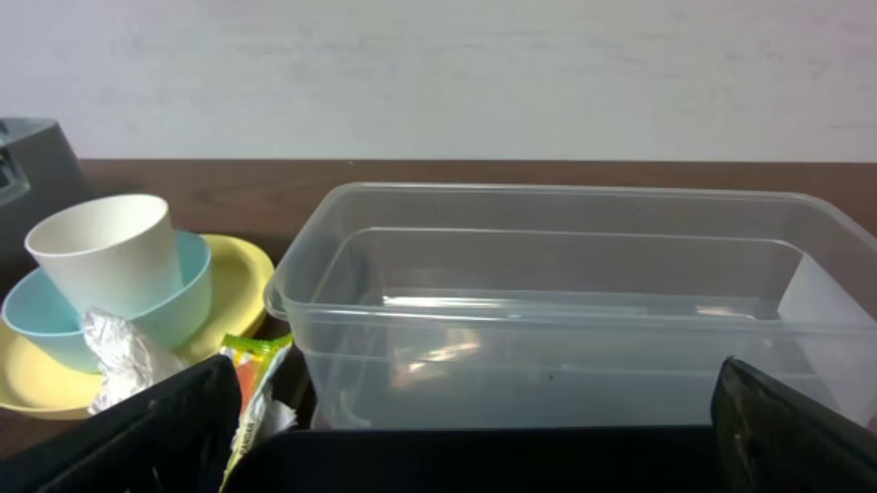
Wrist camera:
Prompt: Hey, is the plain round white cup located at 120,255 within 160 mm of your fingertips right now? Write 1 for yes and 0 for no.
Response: 0

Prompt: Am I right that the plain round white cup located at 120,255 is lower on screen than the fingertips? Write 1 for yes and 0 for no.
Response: 0

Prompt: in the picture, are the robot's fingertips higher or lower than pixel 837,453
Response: higher

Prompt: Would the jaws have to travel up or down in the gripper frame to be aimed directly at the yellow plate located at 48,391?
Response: down

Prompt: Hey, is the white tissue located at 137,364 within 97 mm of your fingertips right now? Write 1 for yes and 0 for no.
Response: 0

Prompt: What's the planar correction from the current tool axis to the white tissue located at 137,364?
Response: left by 174 mm, then down by 99 mm

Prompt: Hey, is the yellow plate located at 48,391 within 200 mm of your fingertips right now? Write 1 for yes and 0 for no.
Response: 0

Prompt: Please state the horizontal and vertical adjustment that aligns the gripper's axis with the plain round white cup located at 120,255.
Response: left by 213 mm, then down by 66 mm

